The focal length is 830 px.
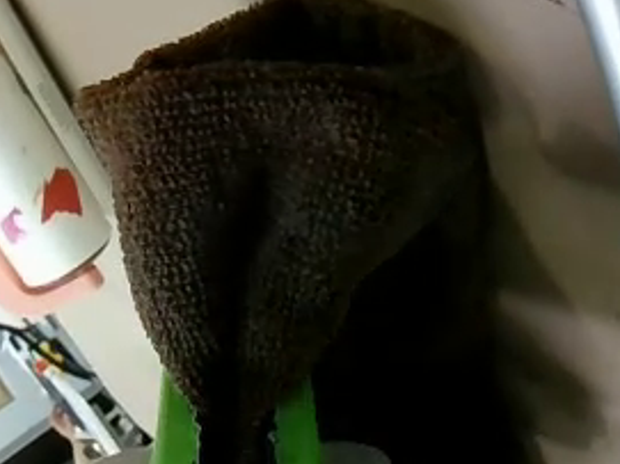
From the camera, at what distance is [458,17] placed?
13.7 centimetres

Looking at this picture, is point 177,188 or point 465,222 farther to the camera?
point 465,222

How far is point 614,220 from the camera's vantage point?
0.138 meters

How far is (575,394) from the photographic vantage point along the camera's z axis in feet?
0.592

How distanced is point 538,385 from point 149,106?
0.119 m

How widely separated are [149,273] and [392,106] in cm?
4.4

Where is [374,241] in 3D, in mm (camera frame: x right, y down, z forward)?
(9, 1, 123)

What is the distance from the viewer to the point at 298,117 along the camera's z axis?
0.390 feet

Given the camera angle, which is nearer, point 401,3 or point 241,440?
point 241,440

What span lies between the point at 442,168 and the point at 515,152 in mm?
24

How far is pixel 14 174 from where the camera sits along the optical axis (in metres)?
0.315

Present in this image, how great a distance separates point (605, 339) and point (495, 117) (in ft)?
0.168

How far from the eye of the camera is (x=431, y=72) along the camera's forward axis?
131mm

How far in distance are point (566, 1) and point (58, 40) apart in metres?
0.235

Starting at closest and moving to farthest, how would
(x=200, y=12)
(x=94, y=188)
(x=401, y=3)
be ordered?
(x=401, y=3)
(x=200, y=12)
(x=94, y=188)

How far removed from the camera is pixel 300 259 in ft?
0.398

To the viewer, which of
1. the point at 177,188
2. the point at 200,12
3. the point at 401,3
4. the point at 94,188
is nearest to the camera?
the point at 177,188

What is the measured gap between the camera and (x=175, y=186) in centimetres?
12.1

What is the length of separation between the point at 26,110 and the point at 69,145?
0.025m

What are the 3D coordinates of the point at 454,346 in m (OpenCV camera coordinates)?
(0.028, 0.022, 0.160)

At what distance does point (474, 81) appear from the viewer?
14.3cm

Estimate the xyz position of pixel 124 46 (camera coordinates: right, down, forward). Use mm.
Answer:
(-59, -59, 259)

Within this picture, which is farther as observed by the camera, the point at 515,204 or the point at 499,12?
the point at 515,204
